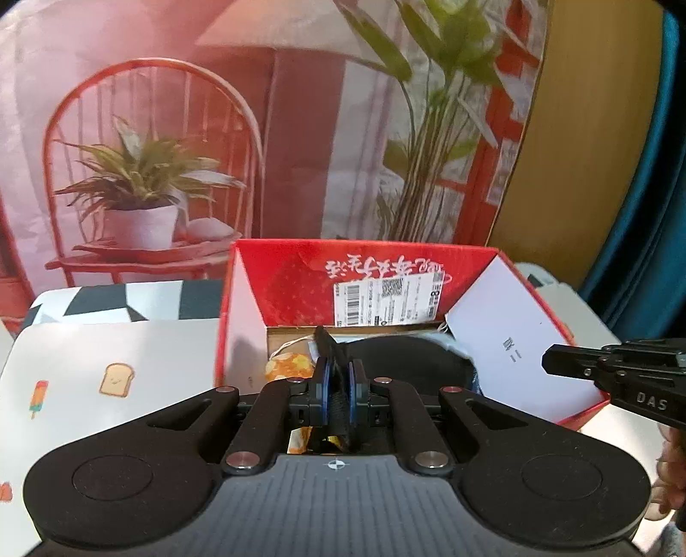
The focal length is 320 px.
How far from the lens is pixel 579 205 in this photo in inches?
22.00

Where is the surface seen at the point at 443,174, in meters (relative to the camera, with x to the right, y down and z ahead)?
(0.208, -0.218, 0.568)

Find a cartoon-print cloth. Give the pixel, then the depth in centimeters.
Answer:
[107,356], 30.4 centimeters

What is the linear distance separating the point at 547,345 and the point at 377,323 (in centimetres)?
20.3

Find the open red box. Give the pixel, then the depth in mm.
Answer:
(292, 296), 341 mm

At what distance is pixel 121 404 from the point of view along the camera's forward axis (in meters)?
0.261

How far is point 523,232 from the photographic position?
26.15 inches

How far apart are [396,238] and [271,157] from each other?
30.6 centimetres

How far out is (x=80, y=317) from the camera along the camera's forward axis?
1.114 ft

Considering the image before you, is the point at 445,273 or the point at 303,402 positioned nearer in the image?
the point at 303,402

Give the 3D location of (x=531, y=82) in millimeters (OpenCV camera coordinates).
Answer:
(400, -418, 457)

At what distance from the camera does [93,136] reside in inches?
14.50

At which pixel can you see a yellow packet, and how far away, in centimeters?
[287, 364], 29.3 centimeters

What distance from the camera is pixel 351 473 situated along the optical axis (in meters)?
0.056

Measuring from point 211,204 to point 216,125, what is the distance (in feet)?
0.465

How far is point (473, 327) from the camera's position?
356 mm

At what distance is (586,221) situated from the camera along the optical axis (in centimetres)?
56.6

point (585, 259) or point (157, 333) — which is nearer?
point (157, 333)

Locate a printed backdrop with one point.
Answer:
(300, 129)

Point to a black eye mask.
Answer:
(412,369)

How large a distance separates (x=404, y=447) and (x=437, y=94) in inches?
22.45

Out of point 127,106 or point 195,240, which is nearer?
point 127,106
